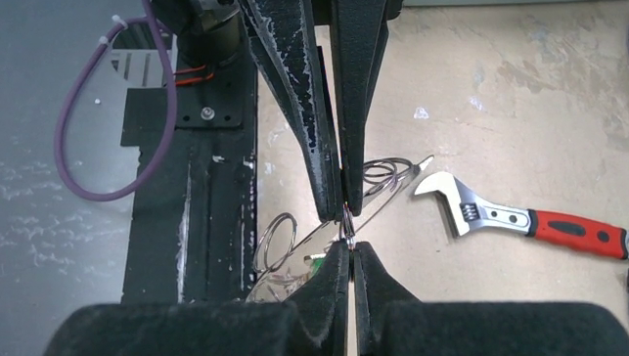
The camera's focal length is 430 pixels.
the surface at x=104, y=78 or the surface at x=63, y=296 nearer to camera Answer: The surface at x=63, y=296.
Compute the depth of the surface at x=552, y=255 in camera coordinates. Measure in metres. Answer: 0.415 m.
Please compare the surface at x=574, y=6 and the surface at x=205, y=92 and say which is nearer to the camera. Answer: The surface at x=205, y=92.
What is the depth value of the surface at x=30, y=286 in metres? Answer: 0.386 m.
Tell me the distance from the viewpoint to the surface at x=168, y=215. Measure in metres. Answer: 0.412 m.
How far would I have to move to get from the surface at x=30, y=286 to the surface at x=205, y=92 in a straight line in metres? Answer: 0.230 m.
